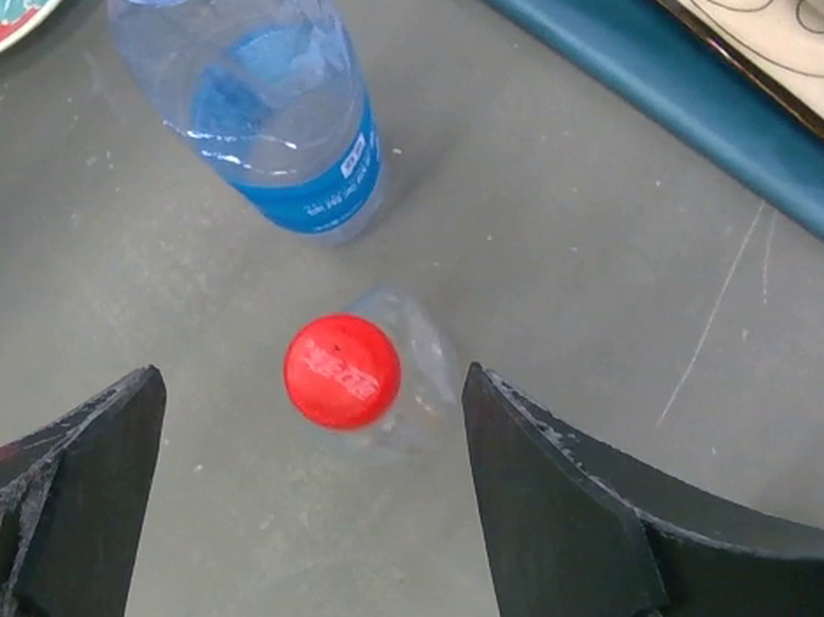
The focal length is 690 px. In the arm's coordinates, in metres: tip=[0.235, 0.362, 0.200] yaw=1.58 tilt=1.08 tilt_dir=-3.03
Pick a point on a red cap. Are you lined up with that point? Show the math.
Red cap: pixel (340, 361)
Spot straight below the gripper: (332, 388)
Gap right in the picture: about 0.002 m
Gap up in the picture: about 0.007 m
Picture right, in the arm's axes = (cos(yaw), sin(yaw)) = (cos(1.58), sin(1.58)) = (-0.009, 1.000)
Picture up, in the arm's axes = (-sin(yaw), cos(yaw)) = (-1.000, -0.009)
Move = gap right * picture right + gap up * picture up = 0.002 * (-0.009, 1.000) + 0.007 * (-1.000, -0.009) = (-0.007, 0.002) m
New position = tip + move = (0.235, 0.362) + (-0.007, 0.002) = (0.228, 0.364) m
Distance to move = sqrt((-0.007)^2 + 0.002^2) = 0.007 m
Lined up (within 0.02 m)? 0.007 < 0.02, so yes
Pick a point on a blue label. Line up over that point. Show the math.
Blue label: pixel (318, 205)
Spot straight below the gripper: (332, 388)
Gap right in the picture: about -0.019 m
Gap up in the picture: about 0.074 m
Picture right, in the arm's axes = (cos(yaw), sin(yaw)) = (cos(1.58), sin(1.58)) = (-0.009, 1.000)
Picture up, in the arm's axes = (-sin(yaw), cos(yaw)) = (-1.000, -0.009)
Move = gap right * picture right + gap up * picture up = -0.019 * (-0.009, 1.000) + 0.074 * (-1.000, -0.009) = (-0.074, -0.020) m
New position = tip + move = (0.235, 0.362) + (-0.074, -0.020) = (0.161, 0.342) m
Distance to move = sqrt((-0.074)^2 + (-0.020)^2) = 0.077 m
Already lined up (within 0.02 m)? 0.077 >= 0.02, so no
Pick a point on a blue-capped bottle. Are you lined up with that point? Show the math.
Blue-capped bottle: pixel (232, 39)
Spot straight below the gripper: (332, 388)
Gap right in the picture: about -0.020 m
Gap up in the picture: about 0.082 m
Picture right, in the arm's axes = (cos(yaw), sin(yaw)) = (cos(1.58), sin(1.58)) = (-0.009, 1.000)
Picture up, in the arm's axes = (-sin(yaw), cos(yaw)) = (-1.000, -0.009)
Move = gap right * picture right + gap up * picture up = -0.020 * (-0.009, 1.000) + 0.082 * (-1.000, -0.009) = (-0.082, -0.021) m
New position = tip + move = (0.235, 0.362) + (-0.082, -0.021) = (0.153, 0.341) m
Distance to move = sqrt((-0.082)^2 + (-0.021)^2) = 0.085 m
Lined up (within 0.02 m)? 0.085 >= 0.02, so no
